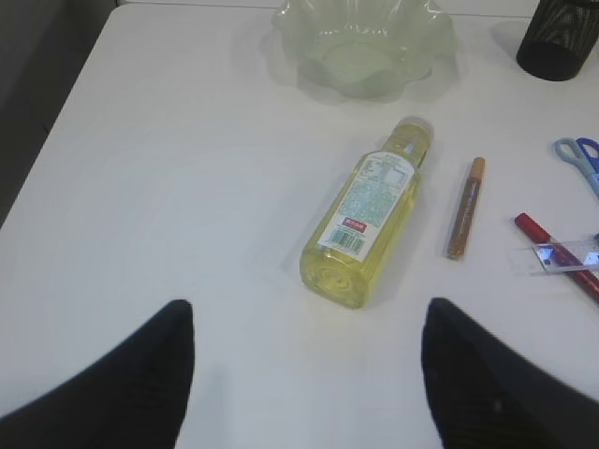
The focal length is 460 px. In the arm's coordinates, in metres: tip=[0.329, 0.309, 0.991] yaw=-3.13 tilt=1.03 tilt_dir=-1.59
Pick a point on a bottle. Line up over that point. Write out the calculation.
Bottle: pixel (346, 253)
Spot straight below the gripper: below the picture
Gap right in the picture ≈ 0.042 m
Gap up in the picture ≈ 0.139 m
Picture right, in the arm's axes = (cos(yaw), sin(yaw)) = (cos(-3.13), sin(-3.13)) = (-1.000, -0.012)
Picture up, in the arm's axes = (-sin(yaw), cos(yaw)) = (0.012, -1.000)
Move = gap right × picture right + gap up × picture up = 0.042 × (-1.000, -0.012) + 0.139 × (0.012, -1.000) = (-0.040, -0.140) m
New position = tip + move = (0.329, 0.309) + (-0.040, -0.140) = (0.289, 0.169) m
Length of the move = √((-0.040)² + (-0.140)²) = 0.146 m
Already lined up (within 0.02 m)? 0.146 ≥ 0.02, so no
